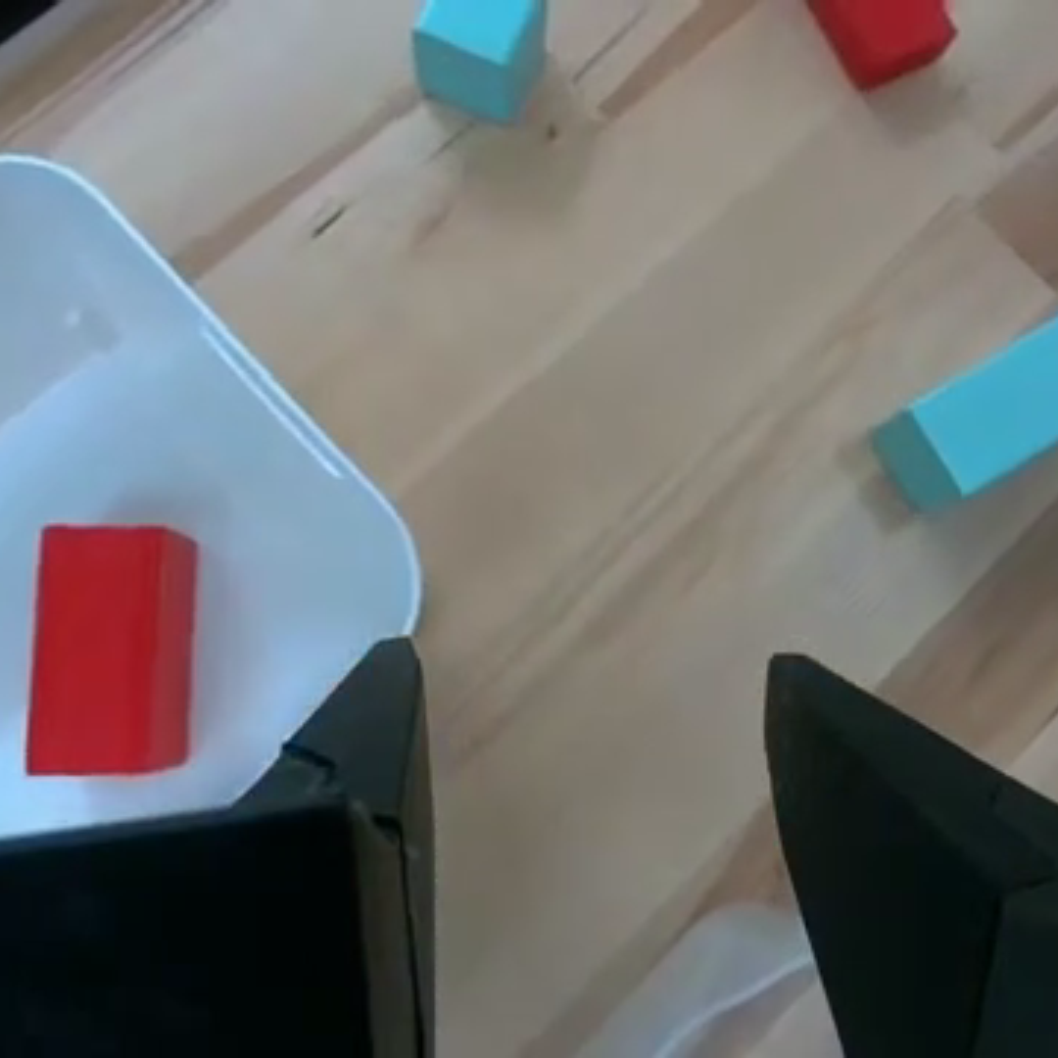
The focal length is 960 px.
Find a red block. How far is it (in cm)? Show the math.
Location: (119, 571)
Edges: (106, 774), (117, 528)
Span in the image = sqrt((117 - 106)^2 + (774 - 528)^2) = 246 px
Real span ≈ 5.9 cm
Distance = focal length * real span / span in the image = 960 * 5.9 / 246 = 23.0 cm
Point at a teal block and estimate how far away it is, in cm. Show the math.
Location: (1044, 386)
Edges: (973, 367), (1028, 461)
Span in the image = sqrt((1028 - 973)^2 + (461 - 367)^2) = 109 px
Real span ≈ 2.9 cm
Distance = focal length * real span / span in the image = 960 * 2.9 / 109 = 25.5 cm
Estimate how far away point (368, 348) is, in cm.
27.4
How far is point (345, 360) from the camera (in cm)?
27.4
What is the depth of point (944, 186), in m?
0.297
